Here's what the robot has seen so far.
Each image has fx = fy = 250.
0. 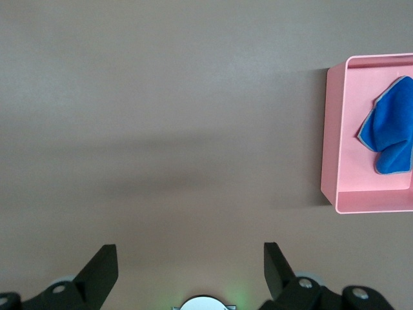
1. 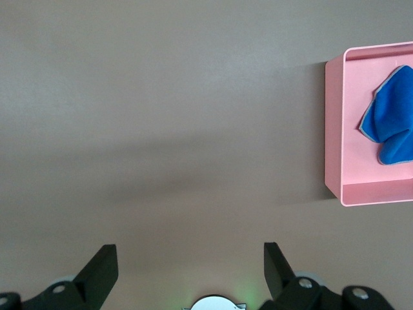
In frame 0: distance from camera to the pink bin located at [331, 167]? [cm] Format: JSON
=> {"estimate_cm": 55.7}
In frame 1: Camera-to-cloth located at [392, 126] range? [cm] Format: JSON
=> {"estimate_cm": 54.6}
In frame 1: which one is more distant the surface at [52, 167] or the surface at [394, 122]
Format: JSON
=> {"estimate": "surface at [52, 167]"}
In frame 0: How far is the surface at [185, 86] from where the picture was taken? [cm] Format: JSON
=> {"estimate_cm": 58.4}
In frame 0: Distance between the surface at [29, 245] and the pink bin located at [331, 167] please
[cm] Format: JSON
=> {"estimate_cm": 82.0}
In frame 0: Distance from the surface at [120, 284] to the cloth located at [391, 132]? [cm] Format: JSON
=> {"estimate_cm": 79.9}
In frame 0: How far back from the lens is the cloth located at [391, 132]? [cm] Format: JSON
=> {"estimate_cm": 54.6}
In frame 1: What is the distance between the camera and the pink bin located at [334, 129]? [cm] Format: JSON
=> {"estimate_cm": 54.5}
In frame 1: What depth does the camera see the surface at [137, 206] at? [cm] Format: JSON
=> {"estimate_cm": 65.8}
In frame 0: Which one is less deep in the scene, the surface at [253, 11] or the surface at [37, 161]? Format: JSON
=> {"estimate": "surface at [253, 11]"}
